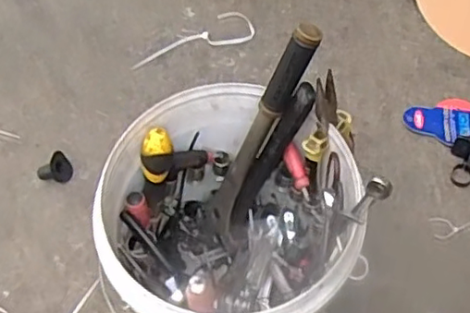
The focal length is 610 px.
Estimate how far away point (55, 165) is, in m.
0.877
